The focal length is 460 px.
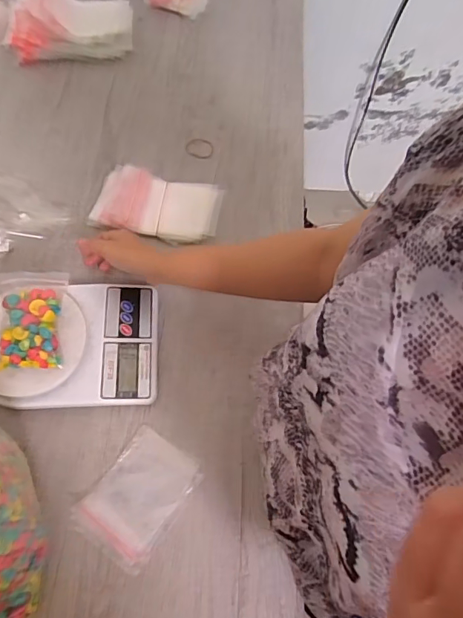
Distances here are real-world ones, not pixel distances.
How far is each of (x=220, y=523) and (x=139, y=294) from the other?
11.26 inches

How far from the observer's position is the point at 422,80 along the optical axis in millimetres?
1238

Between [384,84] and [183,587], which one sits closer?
[183,587]

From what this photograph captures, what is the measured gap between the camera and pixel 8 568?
0.364 metres

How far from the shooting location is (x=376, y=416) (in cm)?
25.3

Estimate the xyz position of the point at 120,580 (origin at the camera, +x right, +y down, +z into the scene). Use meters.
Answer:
(-0.113, 0.277, 0.454)

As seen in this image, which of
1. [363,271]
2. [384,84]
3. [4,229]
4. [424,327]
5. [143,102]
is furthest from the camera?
[384,84]

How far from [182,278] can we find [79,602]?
351mm

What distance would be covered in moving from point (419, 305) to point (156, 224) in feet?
1.496

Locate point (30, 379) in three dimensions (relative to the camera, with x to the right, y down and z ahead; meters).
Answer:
(-0.226, 0.080, 0.507)

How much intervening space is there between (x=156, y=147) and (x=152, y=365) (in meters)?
0.348

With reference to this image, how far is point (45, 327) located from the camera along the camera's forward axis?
0.502 m

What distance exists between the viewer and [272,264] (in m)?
0.466

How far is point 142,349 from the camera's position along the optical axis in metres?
0.546

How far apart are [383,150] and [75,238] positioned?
116.0 centimetres

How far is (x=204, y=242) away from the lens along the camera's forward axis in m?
0.622

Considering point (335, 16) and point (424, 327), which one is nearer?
point (424, 327)

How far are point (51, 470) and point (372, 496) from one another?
385 millimetres

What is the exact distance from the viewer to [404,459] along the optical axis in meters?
0.241

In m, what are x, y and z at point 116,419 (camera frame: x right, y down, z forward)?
(-0.133, 0.128, 0.520)

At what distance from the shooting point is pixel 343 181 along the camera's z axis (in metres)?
1.582

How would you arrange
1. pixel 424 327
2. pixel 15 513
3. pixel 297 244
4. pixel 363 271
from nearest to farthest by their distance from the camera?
pixel 424 327 < pixel 363 271 < pixel 15 513 < pixel 297 244

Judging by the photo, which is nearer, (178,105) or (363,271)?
(363,271)
